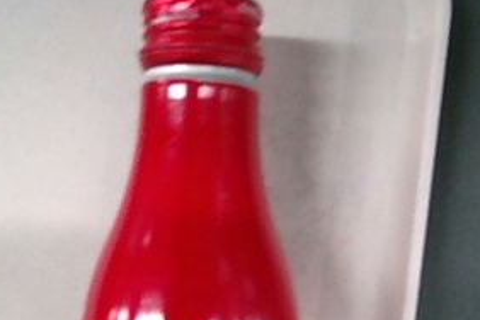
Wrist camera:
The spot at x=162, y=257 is 48 mm above the tabletop.
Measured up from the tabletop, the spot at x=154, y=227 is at 46 mm.
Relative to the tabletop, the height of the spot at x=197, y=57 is 41 mm.
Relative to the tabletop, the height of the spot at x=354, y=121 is 0 mm.
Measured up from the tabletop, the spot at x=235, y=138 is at 37 mm.
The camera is 191 mm above the tabletop.
